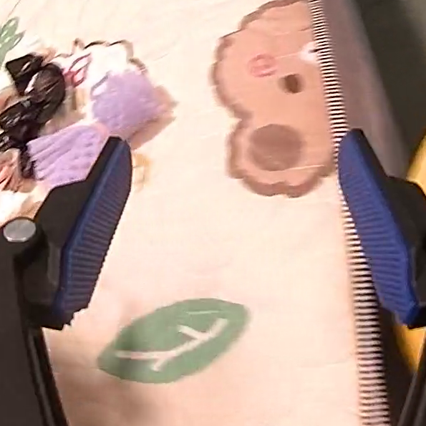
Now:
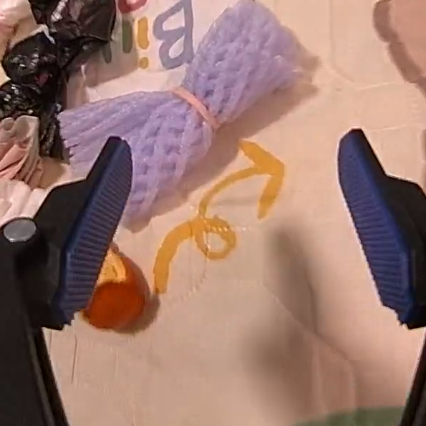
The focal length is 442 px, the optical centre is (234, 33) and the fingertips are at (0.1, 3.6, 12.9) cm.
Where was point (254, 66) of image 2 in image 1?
[133, 108]
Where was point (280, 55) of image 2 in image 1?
[151, 100]
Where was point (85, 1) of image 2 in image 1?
[46, 79]
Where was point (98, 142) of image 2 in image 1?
[51, 157]
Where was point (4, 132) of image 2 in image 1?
out of view
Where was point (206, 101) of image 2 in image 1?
[106, 127]
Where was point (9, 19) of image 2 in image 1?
[2, 95]
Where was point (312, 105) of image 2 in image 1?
[171, 127]
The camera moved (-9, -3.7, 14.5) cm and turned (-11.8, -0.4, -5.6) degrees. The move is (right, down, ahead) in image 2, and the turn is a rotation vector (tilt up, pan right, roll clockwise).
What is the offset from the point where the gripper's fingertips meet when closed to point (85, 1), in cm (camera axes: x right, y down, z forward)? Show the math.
Match in image 1: (46, 79)
Lens distortion: too large to triangulate
Depth by eye: about 26.0 cm
Right of the camera: about -9.2 cm
Down from the camera: about -2.0 cm
Offset = (right, down, depth) - fingertips = (-9.2, -2.0, 26.0) - (0.1, 3.6, 12.9) = (-9.3, -5.6, 13.1) cm
Between the fingers? no
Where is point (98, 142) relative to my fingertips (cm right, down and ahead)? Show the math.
Match in image 1: (51, 157)
Lens distortion: too large to triangulate
Depth by eye: about 20.8 cm
Right of the camera: about -6.8 cm
Down from the camera: about 5.4 cm
Offset = (right, down, depth) - fingertips = (-6.8, 5.4, 20.8) - (0.1, 3.6, 12.9) = (-6.9, 1.8, 7.9) cm
Between the fingers? no
